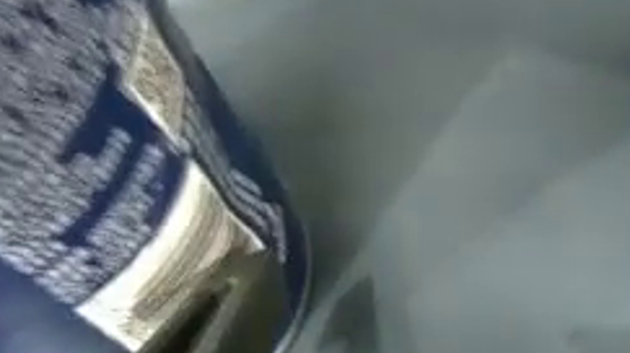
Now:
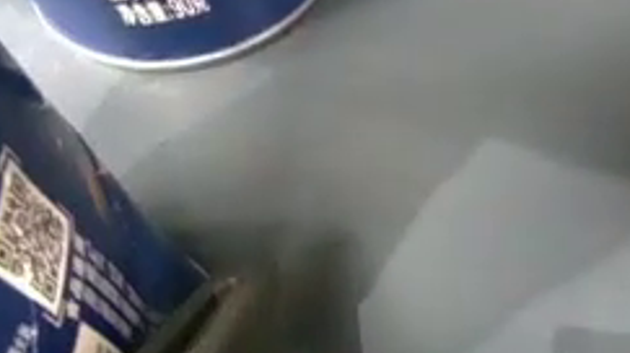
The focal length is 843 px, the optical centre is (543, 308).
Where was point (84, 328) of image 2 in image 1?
[193, 165]
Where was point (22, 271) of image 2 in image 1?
[154, 101]
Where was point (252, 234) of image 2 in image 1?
[304, 132]
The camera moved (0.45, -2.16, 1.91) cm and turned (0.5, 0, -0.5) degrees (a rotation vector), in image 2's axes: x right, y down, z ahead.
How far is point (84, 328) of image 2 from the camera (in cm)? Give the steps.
Match in image 1: (193, 165)
Lens distortion: small
Without the rotation = (193, 165) rotated by (-0.5, 0, 0.5) degrees = (195, 170)
Disparity in y = 170 - 328 = -158 px
Pixels from centre = 170 - 308 = -138 px
Depth = (focal length × move down - pixels from centre × move ahead) / disparity = (843 × (-2.16) - (-138) × 1.91) / (-158) = (-1820.88 - (-263.58)) / (-158) = -1557.3 / (-158) = 9.9 cm
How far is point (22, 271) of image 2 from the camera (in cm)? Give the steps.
Match in image 1: (154, 101)
Lens distortion: too large to triangulate
Depth by eye ≈ 8.3 cm
